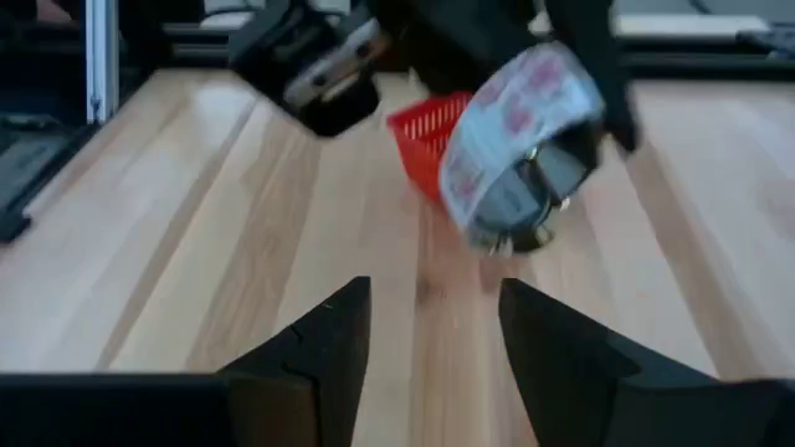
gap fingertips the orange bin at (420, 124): 23.7 cm
